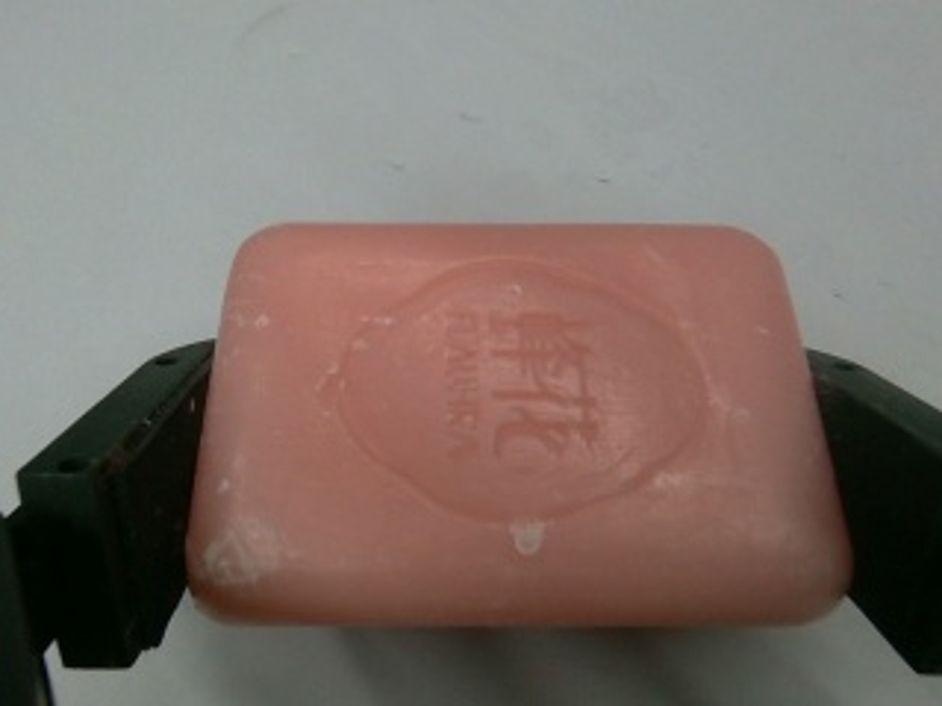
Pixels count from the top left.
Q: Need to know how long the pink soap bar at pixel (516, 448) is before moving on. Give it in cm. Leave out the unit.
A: 7.6
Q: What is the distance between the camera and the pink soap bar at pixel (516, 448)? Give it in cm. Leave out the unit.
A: 7.4
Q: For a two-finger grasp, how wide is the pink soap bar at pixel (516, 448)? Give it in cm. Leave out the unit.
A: 5.1
